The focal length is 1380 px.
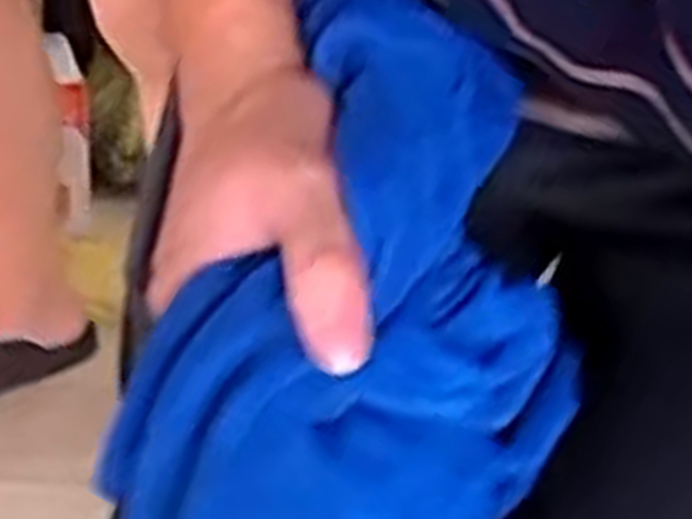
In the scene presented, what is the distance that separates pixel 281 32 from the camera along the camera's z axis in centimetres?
46.9

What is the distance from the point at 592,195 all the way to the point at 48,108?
875 millimetres

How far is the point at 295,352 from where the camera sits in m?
0.413

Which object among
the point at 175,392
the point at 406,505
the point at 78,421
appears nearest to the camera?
the point at 175,392

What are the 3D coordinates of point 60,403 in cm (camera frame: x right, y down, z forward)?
(-27.2, 13.7, 132.0)

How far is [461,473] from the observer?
459mm

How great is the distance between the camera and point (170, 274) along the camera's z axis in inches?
17.66

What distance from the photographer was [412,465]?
45.9 centimetres

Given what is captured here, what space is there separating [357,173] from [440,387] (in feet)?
0.252

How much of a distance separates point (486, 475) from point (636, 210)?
0.339 feet

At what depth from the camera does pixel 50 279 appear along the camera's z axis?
134.2 cm

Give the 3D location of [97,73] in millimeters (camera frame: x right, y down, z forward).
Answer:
(-283, -212, 1588)

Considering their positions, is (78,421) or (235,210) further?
(78,421)

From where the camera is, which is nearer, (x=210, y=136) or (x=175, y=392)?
(x=175, y=392)

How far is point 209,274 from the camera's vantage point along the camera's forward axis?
0.434 metres

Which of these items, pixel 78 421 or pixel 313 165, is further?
pixel 78 421

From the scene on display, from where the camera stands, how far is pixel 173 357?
16.53 inches

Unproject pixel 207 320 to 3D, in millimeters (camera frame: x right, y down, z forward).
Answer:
(-42, 19, 421)

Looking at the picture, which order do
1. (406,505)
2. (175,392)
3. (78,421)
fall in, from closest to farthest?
(175,392), (406,505), (78,421)

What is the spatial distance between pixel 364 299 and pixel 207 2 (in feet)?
0.402

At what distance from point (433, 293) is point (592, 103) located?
0.083 meters

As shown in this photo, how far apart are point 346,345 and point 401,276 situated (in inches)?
1.25

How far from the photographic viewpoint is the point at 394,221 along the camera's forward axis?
0.424 m
